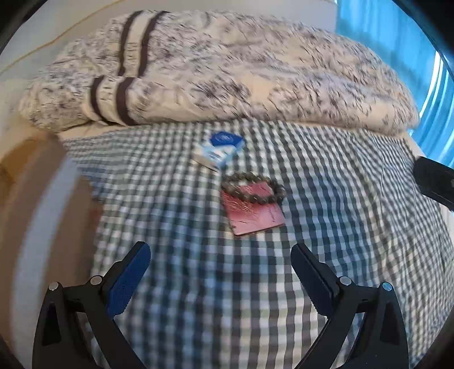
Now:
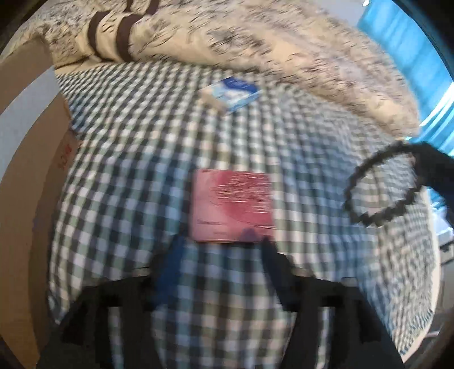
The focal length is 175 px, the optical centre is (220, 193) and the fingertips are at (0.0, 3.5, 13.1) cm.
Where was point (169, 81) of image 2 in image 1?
[167, 144]
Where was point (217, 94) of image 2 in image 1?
[206, 154]
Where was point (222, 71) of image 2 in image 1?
[211, 125]
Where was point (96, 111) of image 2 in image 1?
[111, 179]
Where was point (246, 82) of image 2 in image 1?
[231, 133]
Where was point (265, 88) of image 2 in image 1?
[251, 133]
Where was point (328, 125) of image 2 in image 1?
[315, 154]
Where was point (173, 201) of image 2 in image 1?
[179, 251]
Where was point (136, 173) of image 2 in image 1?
[150, 232]
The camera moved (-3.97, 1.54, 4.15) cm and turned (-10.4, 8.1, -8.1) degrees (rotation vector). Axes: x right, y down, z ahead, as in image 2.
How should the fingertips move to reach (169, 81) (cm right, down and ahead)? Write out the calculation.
Same point in image 1: (167, 144)
Lens distortion: too large to triangulate
Depth by eye ≈ 21.6 cm
Right of the camera ≈ -7.7 cm
Down from the camera ≈ -16.9 cm
Offset = (right, down, depth) - fingertips = (-7.7, -16.9, 21.6) - (0.0, 3.5, 13.1) = (-7.7, -20.4, 8.5) cm
Is that point where the fingertips would close? no
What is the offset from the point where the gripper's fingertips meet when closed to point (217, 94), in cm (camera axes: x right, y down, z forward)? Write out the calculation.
Same point in image 1: (206, 154)
Lens distortion: large, but it has little effect on this depth
Without the rotation = (206, 154) rotated by (10.4, -8.1, 8.1) degrees = (188, 114)
Disparity in x = 188 - 217 = -29 px
Pixels from centre = 188 - 220 = -32 px
Depth = (focal length * move right - pixels from centre * move ahead) / disparity = (175 * (-3.97) - (-32) * 4.15) / (-29) = (-694.75 - (-132.8)) / (-29) = -561.95 / (-29) = 19.4 cm
Right of the camera ≈ -0.4 cm
Down from the camera ≈ -12.4 cm
Offset = (right, down, depth) - fingertips = (-0.4, -12.4, 19.4) - (0.0, 3.5, 13.1) = (-0.4, -15.9, 6.3) cm
Is that point where the fingertips would close? no
